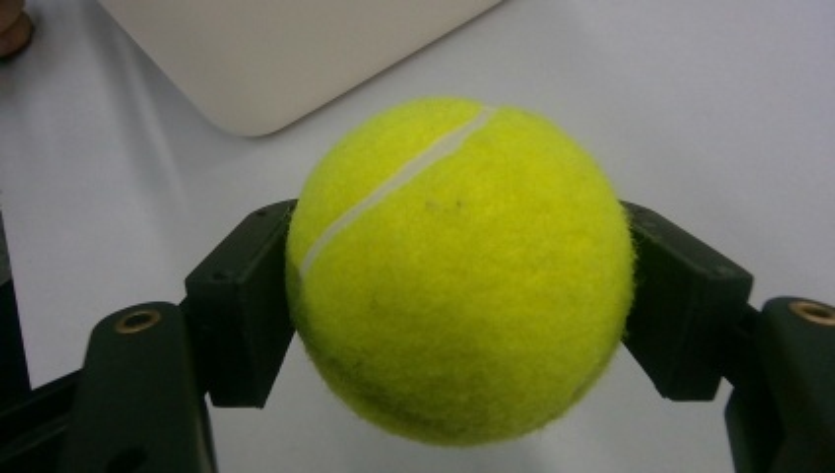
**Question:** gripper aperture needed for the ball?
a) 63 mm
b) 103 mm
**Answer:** a

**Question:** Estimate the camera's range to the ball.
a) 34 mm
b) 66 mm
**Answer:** b

